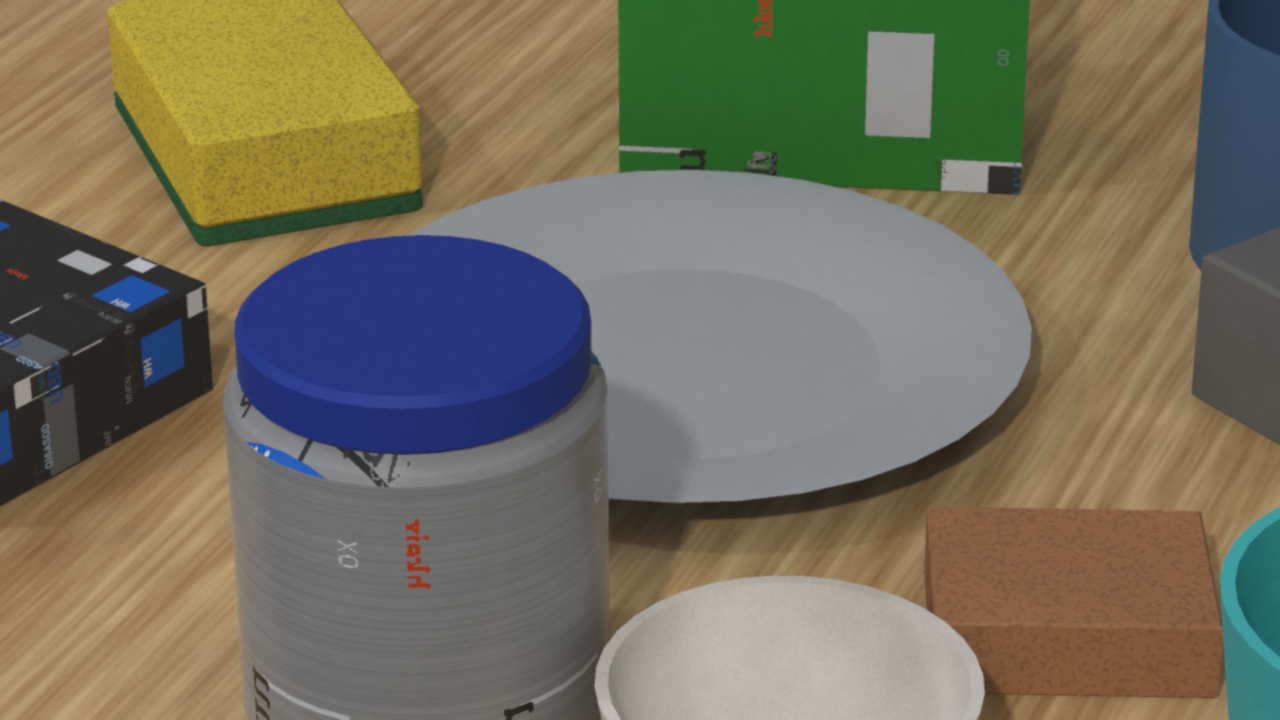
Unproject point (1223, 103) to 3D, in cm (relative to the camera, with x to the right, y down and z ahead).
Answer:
(16.9, -7.4, 104.8)

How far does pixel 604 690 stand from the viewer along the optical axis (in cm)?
82.4

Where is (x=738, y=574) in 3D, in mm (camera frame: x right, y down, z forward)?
(25, 55, 935)

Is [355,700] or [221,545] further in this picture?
[221,545]

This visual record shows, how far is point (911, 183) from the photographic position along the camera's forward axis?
3.695ft

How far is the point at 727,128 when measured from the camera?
3.687 ft

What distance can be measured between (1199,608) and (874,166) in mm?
279

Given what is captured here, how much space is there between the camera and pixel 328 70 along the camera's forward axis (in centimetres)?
112.0

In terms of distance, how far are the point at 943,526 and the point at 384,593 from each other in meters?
0.168

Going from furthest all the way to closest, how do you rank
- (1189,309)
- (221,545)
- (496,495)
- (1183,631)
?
(1189,309) > (221,545) > (1183,631) > (496,495)

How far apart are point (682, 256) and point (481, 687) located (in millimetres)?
274

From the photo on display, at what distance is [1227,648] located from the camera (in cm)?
72.5

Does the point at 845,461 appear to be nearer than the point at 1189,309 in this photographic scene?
Yes

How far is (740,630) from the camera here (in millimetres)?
866

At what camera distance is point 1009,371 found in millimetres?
995

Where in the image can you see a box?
[1078, 599]

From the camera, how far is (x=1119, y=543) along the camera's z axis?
907 mm

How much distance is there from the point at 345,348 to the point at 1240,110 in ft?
1.105

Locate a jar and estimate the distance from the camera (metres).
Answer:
(418, 486), 0.800 metres
